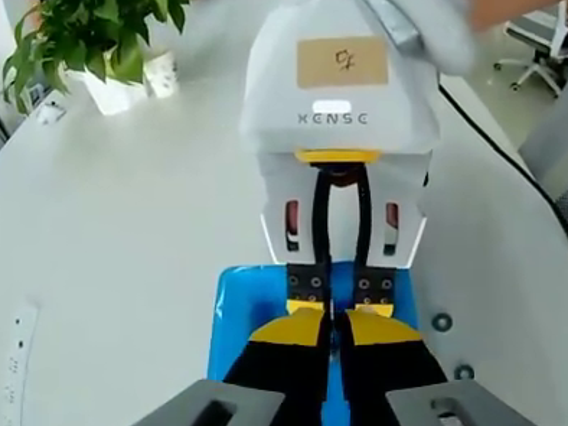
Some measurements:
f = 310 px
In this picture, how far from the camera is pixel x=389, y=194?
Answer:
approximately 141 millimeters
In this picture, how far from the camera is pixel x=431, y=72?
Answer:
approximately 86 millimeters
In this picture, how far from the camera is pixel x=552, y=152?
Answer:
approximately 245 millimeters
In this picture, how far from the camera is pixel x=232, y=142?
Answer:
approximately 376 millimeters
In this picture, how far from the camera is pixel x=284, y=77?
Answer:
approximately 80 millimeters
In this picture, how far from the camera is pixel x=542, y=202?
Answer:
approximately 229 millimeters
